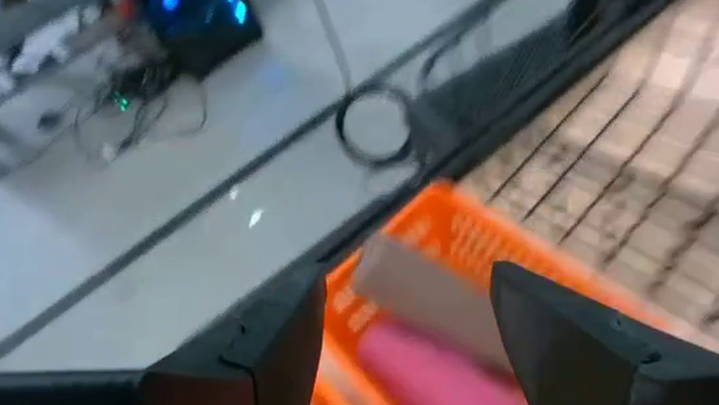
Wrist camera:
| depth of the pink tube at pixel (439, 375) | 204mm |
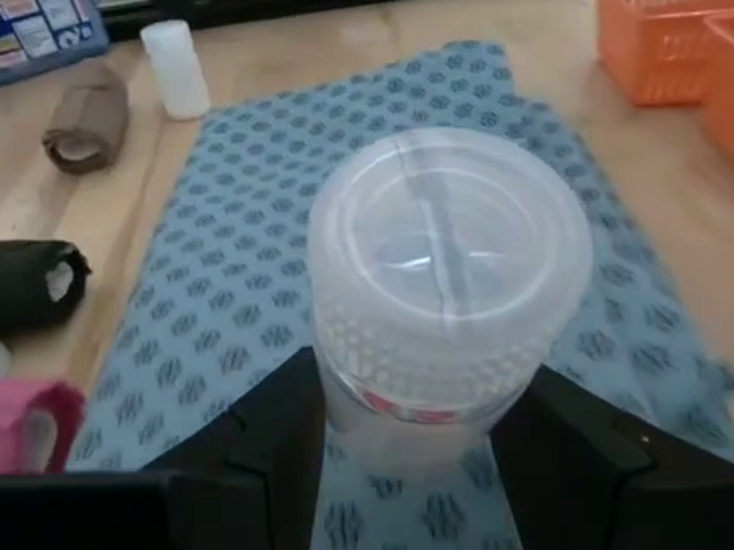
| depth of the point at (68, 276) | 222mm |
